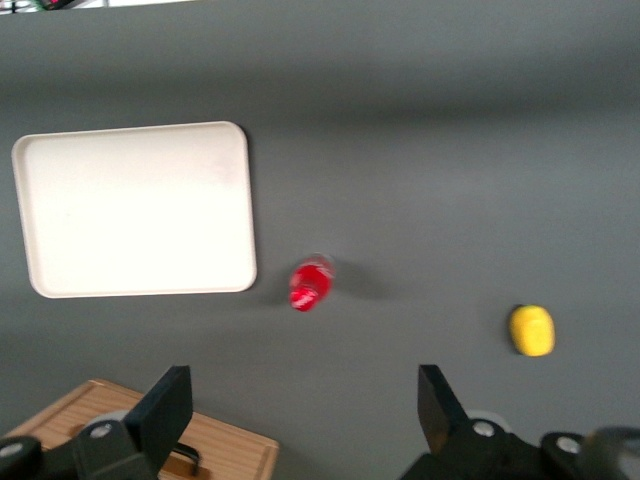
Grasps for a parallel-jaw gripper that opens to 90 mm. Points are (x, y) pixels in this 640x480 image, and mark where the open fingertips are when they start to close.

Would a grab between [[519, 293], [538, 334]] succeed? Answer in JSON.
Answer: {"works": false, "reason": "finger_hits_object"}

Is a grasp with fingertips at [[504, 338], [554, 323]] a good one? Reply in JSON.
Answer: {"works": true}

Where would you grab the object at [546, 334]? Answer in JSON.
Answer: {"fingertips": [[501, 332], [555, 325]]}

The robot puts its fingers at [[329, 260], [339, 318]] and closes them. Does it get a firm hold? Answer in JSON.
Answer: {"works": false, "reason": "misses"}

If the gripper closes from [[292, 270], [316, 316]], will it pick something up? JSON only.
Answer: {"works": true}

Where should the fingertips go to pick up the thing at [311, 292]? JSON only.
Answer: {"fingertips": [[306, 263], [314, 321]]}

